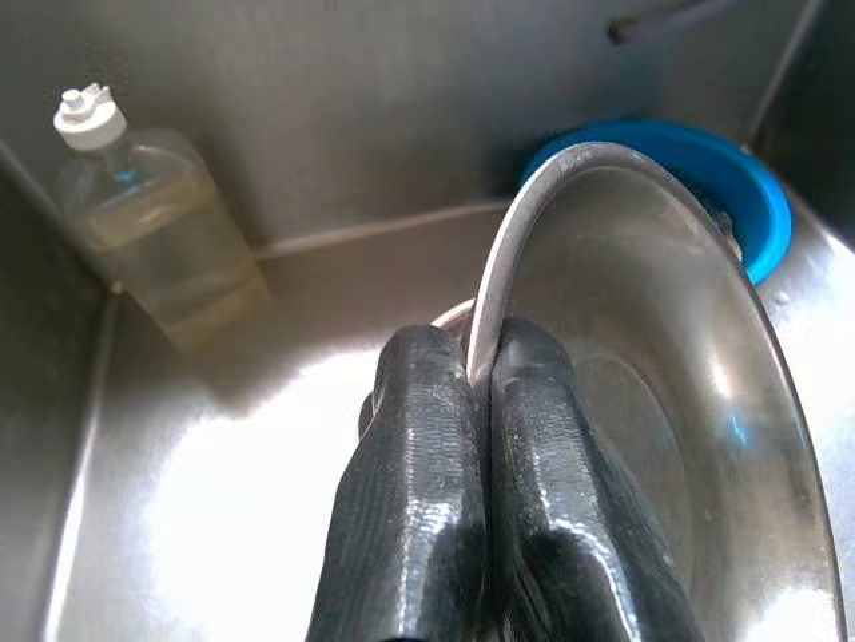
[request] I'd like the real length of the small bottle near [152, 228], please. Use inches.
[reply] 6 in
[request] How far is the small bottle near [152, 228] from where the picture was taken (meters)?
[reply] 0.28 m
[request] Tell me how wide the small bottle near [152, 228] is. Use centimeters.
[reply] 8 cm
